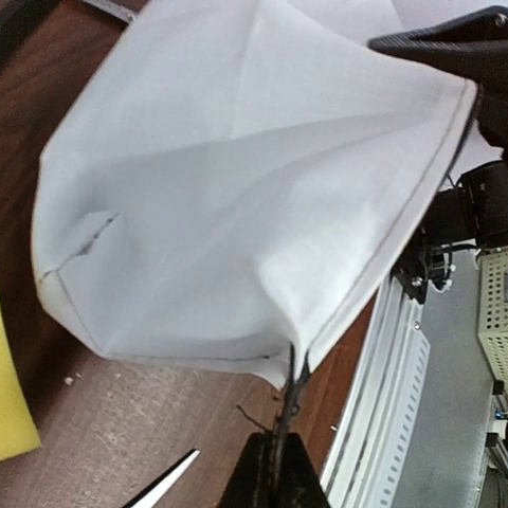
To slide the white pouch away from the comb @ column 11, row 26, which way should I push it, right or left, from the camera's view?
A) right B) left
A
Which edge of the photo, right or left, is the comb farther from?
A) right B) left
A
